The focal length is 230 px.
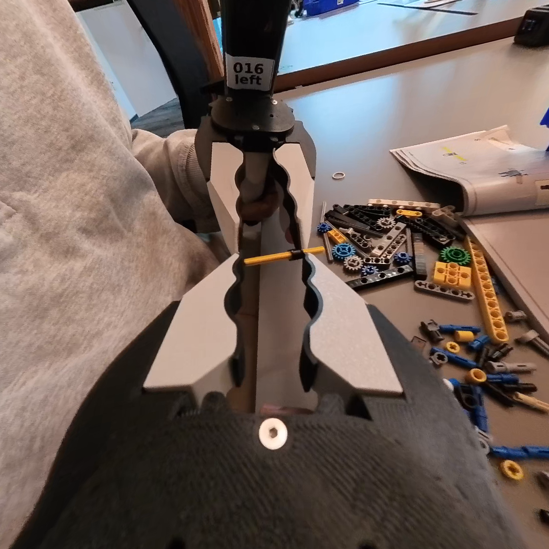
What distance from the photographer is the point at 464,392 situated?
0.451 feet

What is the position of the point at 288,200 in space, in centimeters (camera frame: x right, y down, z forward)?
(1.1, -5.6, 17.5)

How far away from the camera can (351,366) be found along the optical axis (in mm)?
68

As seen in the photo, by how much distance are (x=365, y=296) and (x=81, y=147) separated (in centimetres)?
25.1

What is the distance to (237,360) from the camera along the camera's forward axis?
0.235 feet

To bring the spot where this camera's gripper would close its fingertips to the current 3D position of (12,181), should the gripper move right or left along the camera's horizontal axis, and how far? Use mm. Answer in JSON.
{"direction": "left", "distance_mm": 156}

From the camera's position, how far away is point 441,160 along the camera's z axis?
284mm

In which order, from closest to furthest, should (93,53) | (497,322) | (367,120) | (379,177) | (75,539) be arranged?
(75,539)
(497,322)
(93,53)
(379,177)
(367,120)

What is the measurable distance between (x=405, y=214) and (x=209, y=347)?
24.1 cm

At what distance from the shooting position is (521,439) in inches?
4.88

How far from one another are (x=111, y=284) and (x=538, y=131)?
20.25 inches

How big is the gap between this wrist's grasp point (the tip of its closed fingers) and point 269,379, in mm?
92

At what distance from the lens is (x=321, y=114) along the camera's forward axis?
18.48 inches

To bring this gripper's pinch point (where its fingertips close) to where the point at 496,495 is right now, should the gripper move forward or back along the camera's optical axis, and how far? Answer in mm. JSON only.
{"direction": "back", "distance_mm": 108}

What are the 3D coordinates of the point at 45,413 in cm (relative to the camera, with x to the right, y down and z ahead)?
(-12.1, 7.4, 12.2)

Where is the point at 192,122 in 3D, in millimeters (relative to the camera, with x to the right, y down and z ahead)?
(-354, -655, 991)

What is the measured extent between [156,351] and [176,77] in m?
1.161

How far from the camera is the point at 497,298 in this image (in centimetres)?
17.3

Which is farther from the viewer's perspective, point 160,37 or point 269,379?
point 160,37

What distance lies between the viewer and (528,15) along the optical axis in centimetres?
47.6

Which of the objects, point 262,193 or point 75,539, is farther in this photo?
point 262,193

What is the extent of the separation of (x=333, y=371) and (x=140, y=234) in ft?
0.701

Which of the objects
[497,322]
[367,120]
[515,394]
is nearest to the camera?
[515,394]

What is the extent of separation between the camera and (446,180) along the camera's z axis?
0.269 metres

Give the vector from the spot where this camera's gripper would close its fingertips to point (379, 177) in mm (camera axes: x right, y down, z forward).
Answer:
(137, -112, 147)

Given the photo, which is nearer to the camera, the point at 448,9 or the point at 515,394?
the point at 515,394

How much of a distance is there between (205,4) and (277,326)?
80.14 inches
